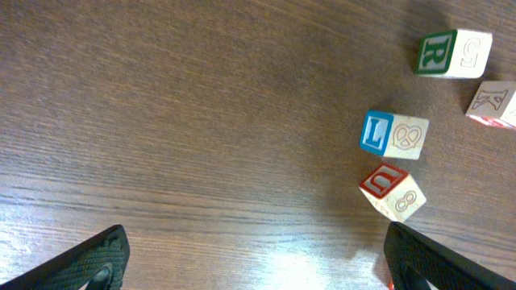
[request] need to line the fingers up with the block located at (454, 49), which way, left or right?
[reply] Right.
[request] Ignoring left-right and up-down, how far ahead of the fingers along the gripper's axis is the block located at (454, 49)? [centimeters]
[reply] Around 11.5cm.
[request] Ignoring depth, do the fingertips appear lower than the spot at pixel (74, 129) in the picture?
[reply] Yes.
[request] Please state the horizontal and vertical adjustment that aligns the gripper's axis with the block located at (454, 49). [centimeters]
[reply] 13.2cm right and 5.4cm up.
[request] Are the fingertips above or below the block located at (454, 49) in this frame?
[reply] Below.
